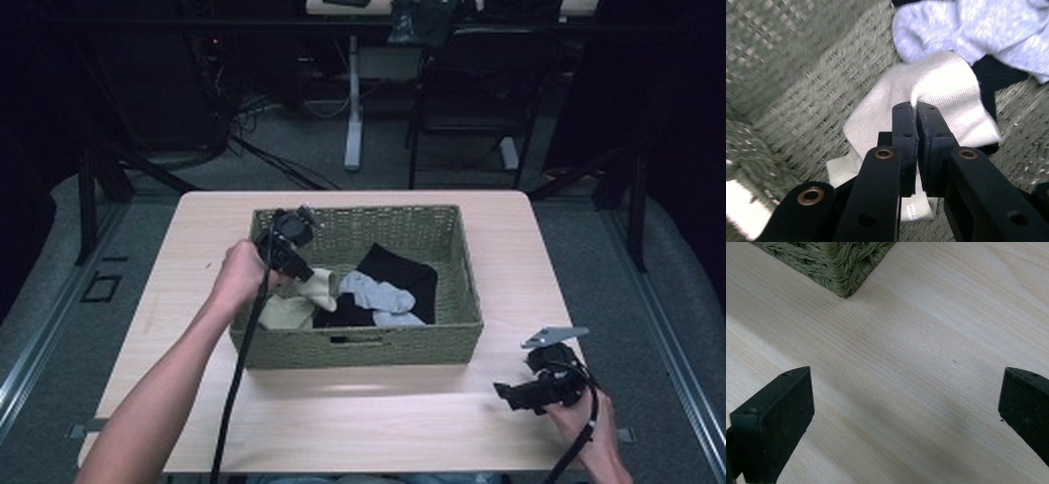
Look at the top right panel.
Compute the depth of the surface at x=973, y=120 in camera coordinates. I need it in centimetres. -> approx. 15.6 cm
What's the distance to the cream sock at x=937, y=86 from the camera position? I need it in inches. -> approx. 5.4 in
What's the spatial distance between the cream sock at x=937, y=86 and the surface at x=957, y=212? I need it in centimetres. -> approx. 8.2 cm
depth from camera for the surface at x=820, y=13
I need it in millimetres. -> approx. 221 mm
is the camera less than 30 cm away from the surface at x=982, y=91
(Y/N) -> Y
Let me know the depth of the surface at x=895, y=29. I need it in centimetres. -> approx. 20.6 cm
